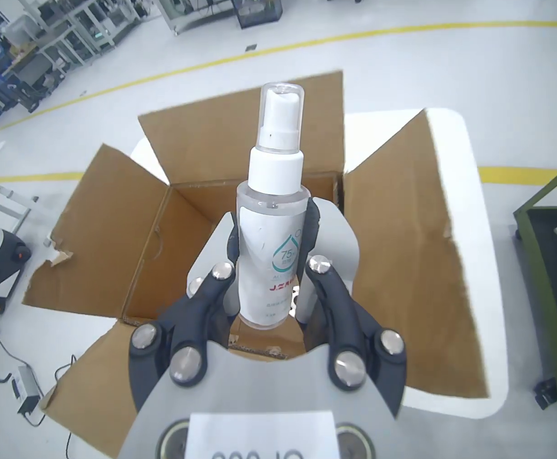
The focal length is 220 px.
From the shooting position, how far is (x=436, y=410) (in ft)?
0.97

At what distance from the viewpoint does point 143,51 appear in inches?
112.52

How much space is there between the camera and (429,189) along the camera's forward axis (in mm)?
170

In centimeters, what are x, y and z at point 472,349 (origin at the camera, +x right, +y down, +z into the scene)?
(11.5, 7.2, 12.6)

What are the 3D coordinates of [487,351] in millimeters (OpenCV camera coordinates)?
(306, 179, 306)

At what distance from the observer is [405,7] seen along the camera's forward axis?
1.75 metres

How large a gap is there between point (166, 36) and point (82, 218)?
4.11m

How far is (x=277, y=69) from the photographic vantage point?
1.81 metres

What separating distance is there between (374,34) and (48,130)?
410.7cm

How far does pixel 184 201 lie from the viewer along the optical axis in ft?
1.38

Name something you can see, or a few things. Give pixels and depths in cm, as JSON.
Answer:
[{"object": "spray bottle", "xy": [276, 168], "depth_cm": 10.1}, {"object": "cardboard box", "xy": [390, 259], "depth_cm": 19.0}]

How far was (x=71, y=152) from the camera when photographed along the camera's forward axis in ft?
7.11

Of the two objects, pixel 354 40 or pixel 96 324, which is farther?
pixel 354 40

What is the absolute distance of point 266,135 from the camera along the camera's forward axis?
99mm

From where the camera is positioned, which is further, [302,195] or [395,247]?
[395,247]

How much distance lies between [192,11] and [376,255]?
386.7cm

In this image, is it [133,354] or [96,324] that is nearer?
[133,354]

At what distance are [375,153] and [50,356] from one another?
194.6 centimetres
